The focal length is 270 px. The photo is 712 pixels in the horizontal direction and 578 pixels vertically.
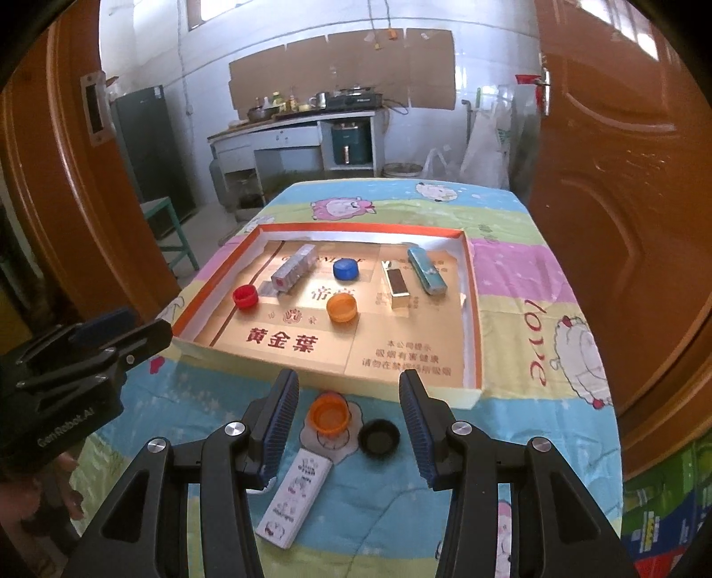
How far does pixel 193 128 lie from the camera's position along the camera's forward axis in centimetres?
194.7

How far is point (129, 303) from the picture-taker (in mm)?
268

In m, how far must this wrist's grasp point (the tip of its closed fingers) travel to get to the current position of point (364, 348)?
0.120

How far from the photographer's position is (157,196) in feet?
6.404

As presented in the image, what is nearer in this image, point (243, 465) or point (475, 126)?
point (243, 465)

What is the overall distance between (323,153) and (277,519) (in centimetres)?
177.0

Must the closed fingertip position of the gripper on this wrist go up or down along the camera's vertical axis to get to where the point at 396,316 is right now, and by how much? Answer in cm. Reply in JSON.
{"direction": "up", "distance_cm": 2.5}

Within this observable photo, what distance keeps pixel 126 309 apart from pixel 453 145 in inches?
81.56

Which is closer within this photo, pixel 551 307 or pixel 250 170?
pixel 551 307

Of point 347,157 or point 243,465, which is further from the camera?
point 347,157

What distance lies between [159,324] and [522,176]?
165.7 cm

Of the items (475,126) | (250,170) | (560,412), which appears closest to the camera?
(560,412)

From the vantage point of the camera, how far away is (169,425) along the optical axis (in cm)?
20.0

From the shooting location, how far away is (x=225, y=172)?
5.692 ft

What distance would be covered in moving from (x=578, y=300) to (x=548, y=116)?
24.50 inches

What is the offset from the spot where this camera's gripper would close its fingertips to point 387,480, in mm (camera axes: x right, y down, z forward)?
(24, 86, 34)

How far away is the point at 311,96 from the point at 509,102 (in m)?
1.472

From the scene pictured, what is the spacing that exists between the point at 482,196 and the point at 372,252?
31.6 cm

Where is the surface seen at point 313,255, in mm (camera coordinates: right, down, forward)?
(-48, -64, 350)

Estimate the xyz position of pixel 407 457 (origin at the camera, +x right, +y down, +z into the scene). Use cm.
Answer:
(4.1, 11.0, 17.4)

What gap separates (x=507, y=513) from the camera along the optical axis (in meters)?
0.127

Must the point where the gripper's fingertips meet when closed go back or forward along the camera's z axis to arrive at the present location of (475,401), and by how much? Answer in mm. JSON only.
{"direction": "forward", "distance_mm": 54}

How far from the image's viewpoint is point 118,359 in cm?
10.1

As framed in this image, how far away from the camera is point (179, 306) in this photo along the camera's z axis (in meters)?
0.316

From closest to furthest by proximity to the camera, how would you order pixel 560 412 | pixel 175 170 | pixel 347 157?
pixel 560 412 → pixel 347 157 → pixel 175 170

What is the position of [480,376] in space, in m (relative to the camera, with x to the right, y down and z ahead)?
(0.096, 0.053, 0.183)

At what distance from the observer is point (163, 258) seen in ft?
1.043
